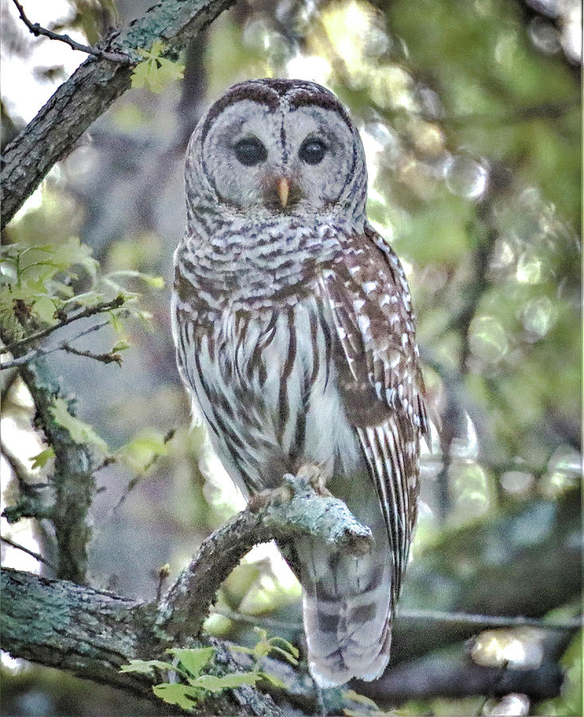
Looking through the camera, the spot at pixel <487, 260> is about 1.49 m away.
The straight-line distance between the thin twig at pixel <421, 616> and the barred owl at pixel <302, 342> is 0.30 m.
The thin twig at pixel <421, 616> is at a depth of 1.25 m.
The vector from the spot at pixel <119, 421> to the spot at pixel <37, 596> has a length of 0.34 m.
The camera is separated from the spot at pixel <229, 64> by 1.27 m.
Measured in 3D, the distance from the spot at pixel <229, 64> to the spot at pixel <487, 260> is 0.37 m.
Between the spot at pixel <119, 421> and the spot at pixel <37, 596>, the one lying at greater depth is the spot at pixel <119, 421>.
